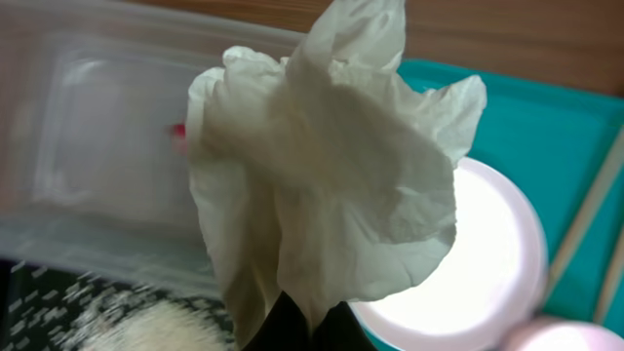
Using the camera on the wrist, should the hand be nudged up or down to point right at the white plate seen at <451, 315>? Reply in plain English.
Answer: In this camera frame, the fingers aim at the white plate seen at <451, 315> once they move down.
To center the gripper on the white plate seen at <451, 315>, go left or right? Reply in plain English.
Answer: To center on the white plate seen at <451, 315>, the arm must translate right.
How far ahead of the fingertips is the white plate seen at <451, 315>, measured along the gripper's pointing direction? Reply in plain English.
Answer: The axial distance from the jaws to the white plate seen at <451, 315> is 14.3 cm.
